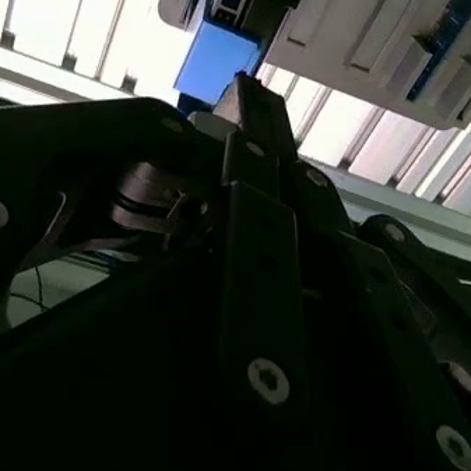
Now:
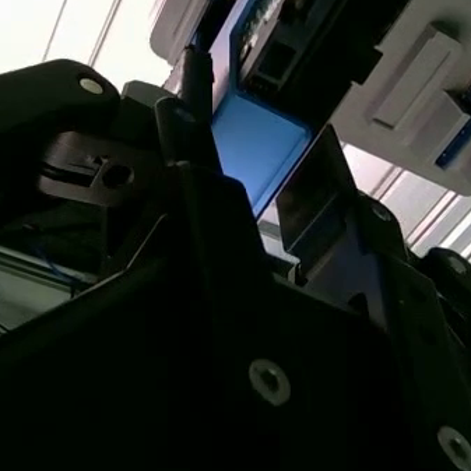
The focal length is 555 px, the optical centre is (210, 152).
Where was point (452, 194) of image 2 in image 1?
[432, 130]
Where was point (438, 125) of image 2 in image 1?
[408, 66]
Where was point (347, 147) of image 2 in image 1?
[332, 92]
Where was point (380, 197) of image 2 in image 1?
[367, 138]
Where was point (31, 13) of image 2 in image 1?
out of view
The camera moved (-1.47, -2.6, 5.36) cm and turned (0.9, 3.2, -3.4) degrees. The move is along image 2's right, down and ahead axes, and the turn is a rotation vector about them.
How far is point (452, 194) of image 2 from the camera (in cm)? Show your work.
Match in image 1: (432, 130)
Lens distortion: small
Without the rotation = (432, 130) rotated by (-0.9, -3.2, 3.4) degrees = (397, 151)
Parallax in x = 397 - 452 = -55 px
Pixels from centre = 397 - 210 = 187 px
Depth = (focal length × move right - pixels from centre × move ahead) / parallax = (555 × (-1.47) - 187 × 5.36) / (-55) = (-815.85 - 1002.32) / (-55) = -1818.17 / (-55) = 33.1 cm
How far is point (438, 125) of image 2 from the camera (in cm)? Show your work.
Match in image 1: (408, 66)
Lens distortion: small
Without the rotation = (408, 66) rotated by (-0.9, -3.2, 3.4) degrees = (378, 87)
Parallax in x = 378 - 438 = -60 px
Pixels from centre = 378 - 210 = 168 px
Depth = (focal length × move right - pixels from centre × move ahead) / parallax = (555 × (-1.47) - 168 × 5.36) / (-60) = (-815.85 - 900.48) / (-60) = -1716.33 / (-60) = 28.6 cm
